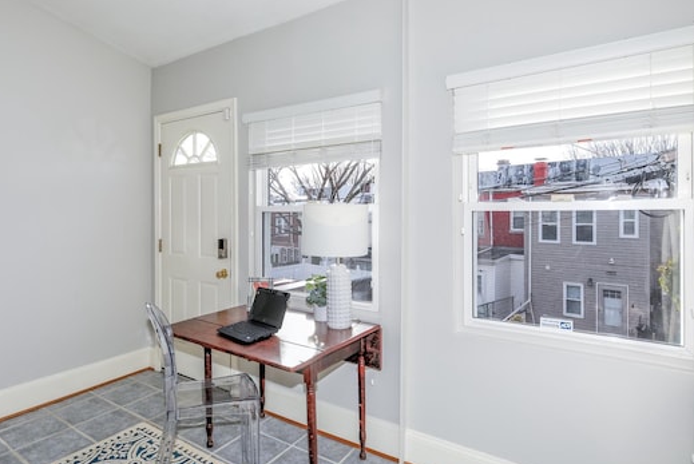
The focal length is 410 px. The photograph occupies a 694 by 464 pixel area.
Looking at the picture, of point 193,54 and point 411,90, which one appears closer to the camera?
point 411,90

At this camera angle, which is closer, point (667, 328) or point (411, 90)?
point (667, 328)

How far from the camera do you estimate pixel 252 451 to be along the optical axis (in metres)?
1.96

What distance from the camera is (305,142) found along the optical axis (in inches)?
101

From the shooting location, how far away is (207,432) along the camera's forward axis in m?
2.38

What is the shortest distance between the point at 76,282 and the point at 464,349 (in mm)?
2831

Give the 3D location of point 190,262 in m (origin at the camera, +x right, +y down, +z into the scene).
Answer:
(-1.25, 0.25, 3.26)

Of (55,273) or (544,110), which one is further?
(55,273)

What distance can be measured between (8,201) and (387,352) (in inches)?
105

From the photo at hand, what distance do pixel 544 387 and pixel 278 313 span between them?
1322 mm

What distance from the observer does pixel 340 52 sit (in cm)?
245

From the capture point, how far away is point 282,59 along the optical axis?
2.68 metres

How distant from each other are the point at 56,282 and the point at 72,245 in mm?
293

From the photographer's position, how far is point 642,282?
1.76 m

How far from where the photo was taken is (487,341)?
2.04 meters

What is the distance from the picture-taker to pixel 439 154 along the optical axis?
2138 mm

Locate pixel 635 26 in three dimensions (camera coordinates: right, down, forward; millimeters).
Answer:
(1140, -815, 1697)

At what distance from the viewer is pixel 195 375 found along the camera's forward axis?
326 cm

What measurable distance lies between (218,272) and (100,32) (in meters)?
2.01

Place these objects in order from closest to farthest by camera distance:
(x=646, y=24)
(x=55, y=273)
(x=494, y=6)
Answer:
(x=646, y=24) < (x=494, y=6) < (x=55, y=273)

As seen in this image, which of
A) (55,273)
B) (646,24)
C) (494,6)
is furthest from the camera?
(55,273)

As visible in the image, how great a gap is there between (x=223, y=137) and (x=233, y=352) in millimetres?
1705

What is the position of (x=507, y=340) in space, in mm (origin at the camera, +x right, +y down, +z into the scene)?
(754, 512, 1992)
